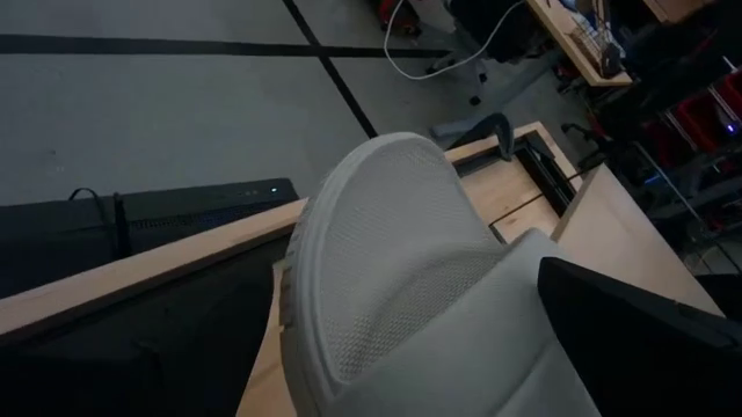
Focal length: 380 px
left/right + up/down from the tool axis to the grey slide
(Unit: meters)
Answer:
Right 0.003 m, down 0.006 m.
